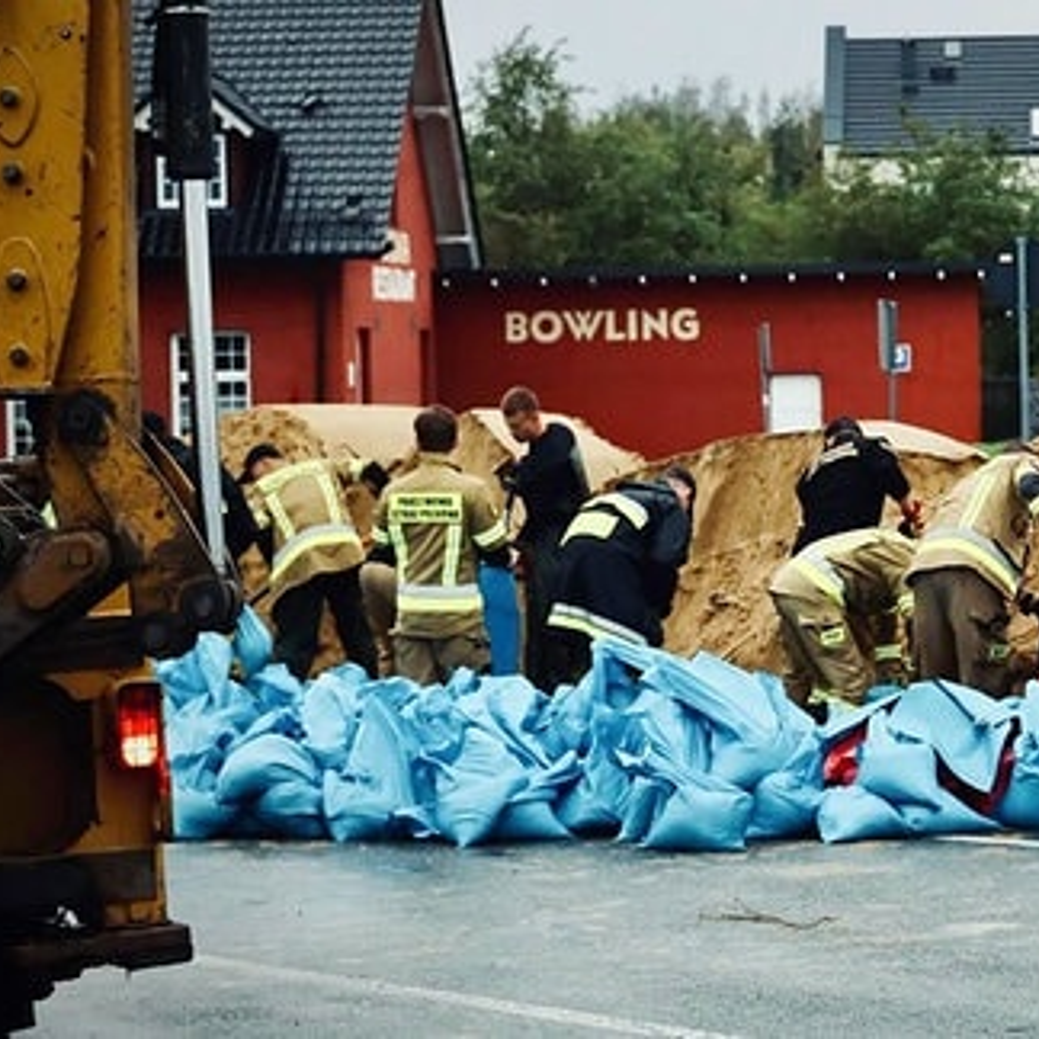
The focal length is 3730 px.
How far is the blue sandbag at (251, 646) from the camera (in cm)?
1881.2
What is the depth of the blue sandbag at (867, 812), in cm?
1421.1
